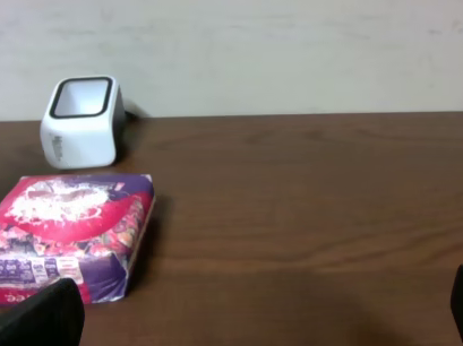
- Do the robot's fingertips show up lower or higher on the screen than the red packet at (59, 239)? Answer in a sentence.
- The robot's fingertips are lower in the image.
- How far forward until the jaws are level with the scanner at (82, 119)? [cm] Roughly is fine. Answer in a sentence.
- The forward offset of the scanner at (82, 119) from the gripper's fingertips along the approach axis is 36 cm.
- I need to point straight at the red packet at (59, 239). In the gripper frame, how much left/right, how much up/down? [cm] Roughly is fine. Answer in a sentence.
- The in-plane displacement from the gripper axis to the red packet at (59, 239) amounts to 15 cm to the left and 9 cm down.
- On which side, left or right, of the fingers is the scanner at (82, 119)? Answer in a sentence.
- To reach the scanner at (82, 119), the hand has to go left.
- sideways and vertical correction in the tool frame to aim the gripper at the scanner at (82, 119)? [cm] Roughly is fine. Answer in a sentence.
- To center the scanner at (82, 119) on the tool axis, the gripper moves 22 cm to the left and 6 cm down.
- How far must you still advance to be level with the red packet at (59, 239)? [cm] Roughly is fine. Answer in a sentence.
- The fingertips would draw level with the red packet at (59, 239) after a forward move of 16 cm.
